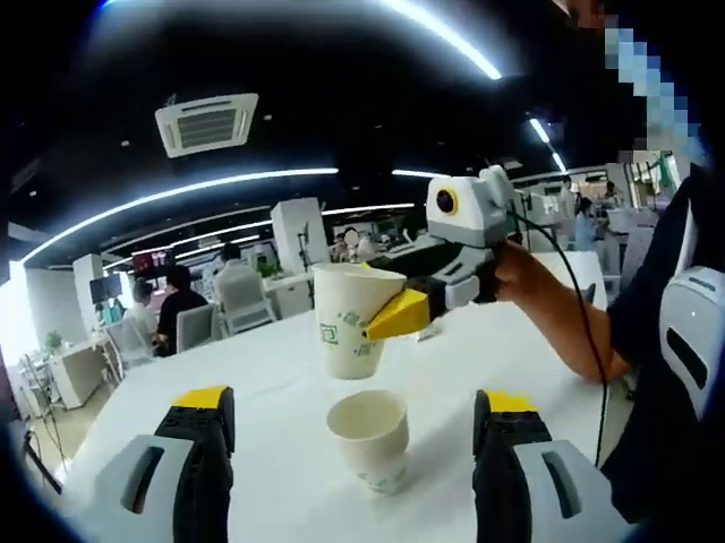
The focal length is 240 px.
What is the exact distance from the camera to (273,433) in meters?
0.328

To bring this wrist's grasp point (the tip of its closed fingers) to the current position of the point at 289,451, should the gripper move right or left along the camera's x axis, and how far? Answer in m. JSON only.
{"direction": "left", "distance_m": 0.102}

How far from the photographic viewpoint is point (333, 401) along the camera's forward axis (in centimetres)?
40.9

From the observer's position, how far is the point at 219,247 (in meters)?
5.223

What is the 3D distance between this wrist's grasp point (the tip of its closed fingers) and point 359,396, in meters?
0.116

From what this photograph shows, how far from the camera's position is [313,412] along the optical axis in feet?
1.249

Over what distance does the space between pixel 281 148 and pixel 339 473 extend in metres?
3.628

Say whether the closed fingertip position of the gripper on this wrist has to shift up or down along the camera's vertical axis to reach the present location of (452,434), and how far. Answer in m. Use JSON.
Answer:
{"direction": "down", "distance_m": 0.155}

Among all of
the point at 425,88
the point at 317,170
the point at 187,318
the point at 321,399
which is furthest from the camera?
the point at 317,170

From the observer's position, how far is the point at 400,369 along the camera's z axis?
47.5cm

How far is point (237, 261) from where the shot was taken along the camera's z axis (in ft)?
7.692

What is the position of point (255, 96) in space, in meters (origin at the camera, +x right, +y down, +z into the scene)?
(-0.901, -1.622, 1.467)

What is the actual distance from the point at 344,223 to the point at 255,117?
11.908 feet

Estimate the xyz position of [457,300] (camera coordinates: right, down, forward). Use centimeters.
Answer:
(7.6, 1.3, 17.5)

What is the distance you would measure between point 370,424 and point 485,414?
5.28 inches

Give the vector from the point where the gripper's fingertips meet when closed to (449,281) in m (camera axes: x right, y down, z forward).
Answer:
(0.072, -0.052, 0.052)

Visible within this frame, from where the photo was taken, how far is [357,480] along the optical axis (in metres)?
0.220

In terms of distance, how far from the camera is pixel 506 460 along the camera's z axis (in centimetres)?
4.8

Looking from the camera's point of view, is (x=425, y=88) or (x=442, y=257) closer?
(x=442, y=257)

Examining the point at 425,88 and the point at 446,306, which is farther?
the point at 425,88

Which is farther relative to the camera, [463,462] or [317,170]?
[317,170]

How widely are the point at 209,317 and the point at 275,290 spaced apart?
1.224 m

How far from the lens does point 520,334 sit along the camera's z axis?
45.7 centimetres

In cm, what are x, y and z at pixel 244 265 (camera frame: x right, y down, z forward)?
(-119.4, -18.5, 228.8)

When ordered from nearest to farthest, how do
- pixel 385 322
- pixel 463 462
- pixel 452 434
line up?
pixel 385 322
pixel 463 462
pixel 452 434

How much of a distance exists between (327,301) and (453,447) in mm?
253

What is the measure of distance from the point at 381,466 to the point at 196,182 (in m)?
4.199
